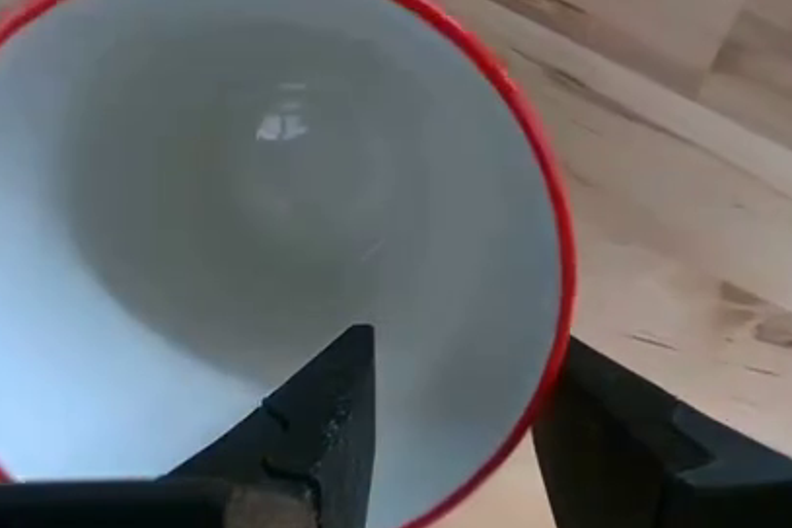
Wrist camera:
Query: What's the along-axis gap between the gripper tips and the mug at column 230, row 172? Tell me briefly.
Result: The axial distance from the jaws to the mug at column 230, row 172 is 0.054 m.
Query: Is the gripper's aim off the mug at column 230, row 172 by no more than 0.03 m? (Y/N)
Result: N
